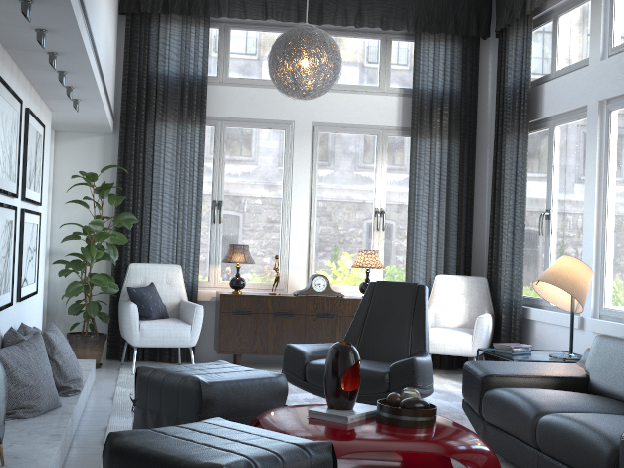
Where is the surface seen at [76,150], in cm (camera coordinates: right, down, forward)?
(-198, -70, 726)

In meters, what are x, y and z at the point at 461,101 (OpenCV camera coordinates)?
(1.29, -1.15, 7.76)

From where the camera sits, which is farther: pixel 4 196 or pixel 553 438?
pixel 4 196

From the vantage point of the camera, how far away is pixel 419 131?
7685 millimetres

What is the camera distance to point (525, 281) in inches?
288

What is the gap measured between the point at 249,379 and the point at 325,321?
2923 mm

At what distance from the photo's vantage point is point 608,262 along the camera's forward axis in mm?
6068

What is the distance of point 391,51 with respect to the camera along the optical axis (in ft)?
25.5

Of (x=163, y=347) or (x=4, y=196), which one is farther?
(x=163, y=347)

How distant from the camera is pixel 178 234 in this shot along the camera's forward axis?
7.24 m

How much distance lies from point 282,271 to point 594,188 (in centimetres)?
266

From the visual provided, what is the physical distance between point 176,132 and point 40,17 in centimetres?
378

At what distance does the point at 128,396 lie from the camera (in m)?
5.52

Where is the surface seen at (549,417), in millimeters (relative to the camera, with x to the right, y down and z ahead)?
(995, 772, 3801)

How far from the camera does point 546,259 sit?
6915mm

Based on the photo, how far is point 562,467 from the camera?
12.1 feet

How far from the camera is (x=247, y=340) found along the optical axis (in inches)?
276

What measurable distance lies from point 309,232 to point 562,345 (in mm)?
2284

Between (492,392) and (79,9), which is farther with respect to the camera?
(492,392)

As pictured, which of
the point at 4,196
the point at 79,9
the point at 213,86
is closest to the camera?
the point at 79,9

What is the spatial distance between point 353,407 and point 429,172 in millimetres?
4197

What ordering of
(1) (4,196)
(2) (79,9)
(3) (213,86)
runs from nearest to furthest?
(2) (79,9) < (1) (4,196) < (3) (213,86)

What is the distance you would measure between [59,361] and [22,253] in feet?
2.15
